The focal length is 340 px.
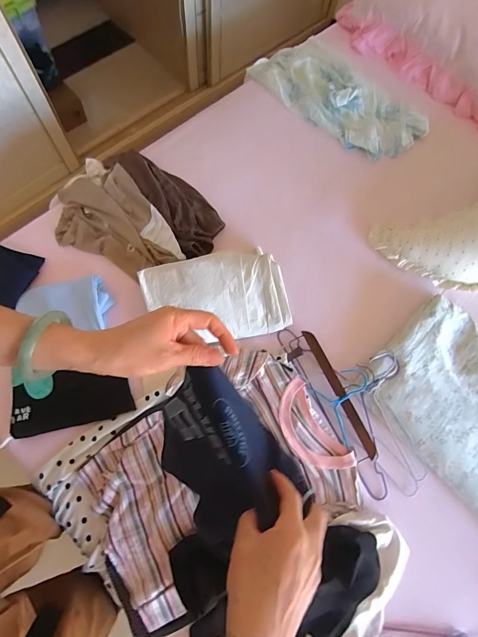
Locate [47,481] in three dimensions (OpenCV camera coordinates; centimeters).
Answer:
(-39.5, 33.7, 71.2)

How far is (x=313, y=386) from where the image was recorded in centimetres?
79.1

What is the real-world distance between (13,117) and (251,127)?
2.395 feet

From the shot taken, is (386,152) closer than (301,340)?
No

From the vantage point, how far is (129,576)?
2.162 feet

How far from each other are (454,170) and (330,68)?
508mm

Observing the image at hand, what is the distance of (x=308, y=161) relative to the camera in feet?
3.526

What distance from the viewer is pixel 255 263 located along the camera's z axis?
82.0cm

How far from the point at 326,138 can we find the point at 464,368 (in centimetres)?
75.6

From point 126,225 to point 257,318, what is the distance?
42.0 centimetres

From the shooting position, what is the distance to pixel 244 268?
810mm

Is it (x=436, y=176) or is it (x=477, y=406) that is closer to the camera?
(x=477, y=406)

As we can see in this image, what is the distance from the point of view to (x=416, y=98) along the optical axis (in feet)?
3.774

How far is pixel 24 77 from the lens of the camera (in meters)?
1.007

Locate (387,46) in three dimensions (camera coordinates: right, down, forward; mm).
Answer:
(492, -903, 1145)

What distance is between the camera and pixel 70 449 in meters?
0.729

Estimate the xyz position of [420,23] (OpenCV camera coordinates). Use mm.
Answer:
(558, -905, 1057)

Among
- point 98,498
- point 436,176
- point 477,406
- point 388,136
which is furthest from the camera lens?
point 436,176

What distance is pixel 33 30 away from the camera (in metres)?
1.394

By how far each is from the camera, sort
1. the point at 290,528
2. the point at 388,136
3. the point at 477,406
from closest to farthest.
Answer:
the point at 290,528, the point at 477,406, the point at 388,136

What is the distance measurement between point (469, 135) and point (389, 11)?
0.464 metres

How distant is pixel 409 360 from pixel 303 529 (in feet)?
1.987
